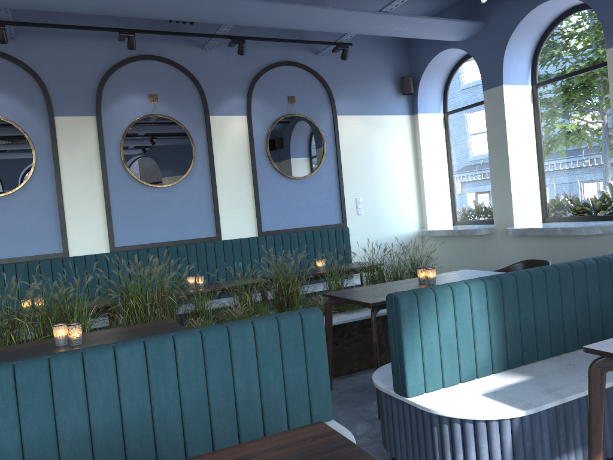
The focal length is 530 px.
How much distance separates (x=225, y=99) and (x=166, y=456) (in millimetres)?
5200

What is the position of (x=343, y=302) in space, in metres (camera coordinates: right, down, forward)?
(0.28, 0.55, 4.03)

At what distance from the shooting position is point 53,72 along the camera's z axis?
18.9 ft

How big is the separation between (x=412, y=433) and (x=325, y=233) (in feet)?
15.1

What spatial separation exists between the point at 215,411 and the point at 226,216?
15.0 feet

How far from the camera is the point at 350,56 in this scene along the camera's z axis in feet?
24.2

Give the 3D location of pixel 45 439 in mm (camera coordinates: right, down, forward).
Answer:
(-914, 735, 1860)

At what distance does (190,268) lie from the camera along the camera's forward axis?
4314 millimetres

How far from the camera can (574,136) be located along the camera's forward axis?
6.05 meters

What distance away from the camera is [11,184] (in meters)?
5.55

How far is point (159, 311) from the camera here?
14.1ft

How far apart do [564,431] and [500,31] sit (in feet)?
16.8

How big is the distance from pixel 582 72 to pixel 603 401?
4881 millimetres

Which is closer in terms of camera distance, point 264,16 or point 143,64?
point 264,16

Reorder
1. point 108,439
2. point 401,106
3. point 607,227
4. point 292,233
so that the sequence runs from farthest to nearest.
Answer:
1. point 401,106
2. point 292,233
3. point 607,227
4. point 108,439

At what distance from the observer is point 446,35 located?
645cm

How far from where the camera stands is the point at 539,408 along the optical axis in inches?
90.5

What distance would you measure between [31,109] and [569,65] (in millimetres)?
5950

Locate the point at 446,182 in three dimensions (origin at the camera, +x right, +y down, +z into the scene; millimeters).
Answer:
(2099, -712, 7938)

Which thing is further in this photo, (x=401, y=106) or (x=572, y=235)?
(x=401, y=106)

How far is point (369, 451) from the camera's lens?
302 centimetres

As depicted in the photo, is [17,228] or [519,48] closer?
[17,228]

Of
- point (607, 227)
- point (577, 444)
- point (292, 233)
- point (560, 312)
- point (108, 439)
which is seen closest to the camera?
point (108, 439)
